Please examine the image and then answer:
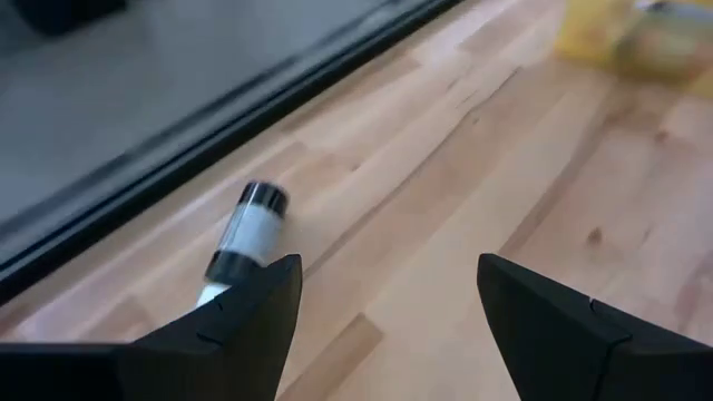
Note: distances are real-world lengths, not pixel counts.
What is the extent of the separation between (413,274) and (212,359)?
217mm

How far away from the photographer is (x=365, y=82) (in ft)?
1.26

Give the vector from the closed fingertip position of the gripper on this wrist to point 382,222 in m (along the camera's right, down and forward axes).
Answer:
(0.008, -0.005, 0.176)

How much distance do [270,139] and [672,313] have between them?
13.28 inches

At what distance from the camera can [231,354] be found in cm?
6.0

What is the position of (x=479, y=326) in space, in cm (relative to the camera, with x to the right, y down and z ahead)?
(7.9, 8.2, 23.8)

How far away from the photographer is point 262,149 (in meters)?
0.33

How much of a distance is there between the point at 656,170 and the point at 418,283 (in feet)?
0.78

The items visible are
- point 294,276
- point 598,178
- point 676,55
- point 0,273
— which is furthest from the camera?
point 676,55

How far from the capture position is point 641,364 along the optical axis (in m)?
0.05

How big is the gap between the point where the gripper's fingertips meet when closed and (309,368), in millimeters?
150

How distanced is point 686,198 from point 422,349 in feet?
0.84

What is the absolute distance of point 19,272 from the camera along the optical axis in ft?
0.83

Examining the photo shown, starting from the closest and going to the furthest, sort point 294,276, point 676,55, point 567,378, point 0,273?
1. point 567,378
2. point 294,276
3. point 0,273
4. point 676,55

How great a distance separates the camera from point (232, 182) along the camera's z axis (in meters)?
0.31

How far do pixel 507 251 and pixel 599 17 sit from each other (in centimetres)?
27.5

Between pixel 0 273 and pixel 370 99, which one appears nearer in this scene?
pixel 0 273

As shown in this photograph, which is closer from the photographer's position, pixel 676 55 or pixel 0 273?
pixel 0 273

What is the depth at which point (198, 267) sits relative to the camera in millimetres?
266

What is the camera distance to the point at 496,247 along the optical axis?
0.27m

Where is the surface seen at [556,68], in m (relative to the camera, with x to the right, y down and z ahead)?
(0.216, -0.149, 0.393)

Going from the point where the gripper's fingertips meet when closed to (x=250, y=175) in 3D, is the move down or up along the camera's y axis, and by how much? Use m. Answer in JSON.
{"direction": "up", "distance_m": 0.044}

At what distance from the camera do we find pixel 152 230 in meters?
0.28

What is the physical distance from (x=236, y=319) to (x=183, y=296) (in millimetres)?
219

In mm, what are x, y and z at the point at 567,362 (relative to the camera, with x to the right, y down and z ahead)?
(40, 30, 68)

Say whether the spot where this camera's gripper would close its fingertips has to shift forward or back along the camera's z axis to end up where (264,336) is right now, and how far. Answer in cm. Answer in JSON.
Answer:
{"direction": "back", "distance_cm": 3.5}
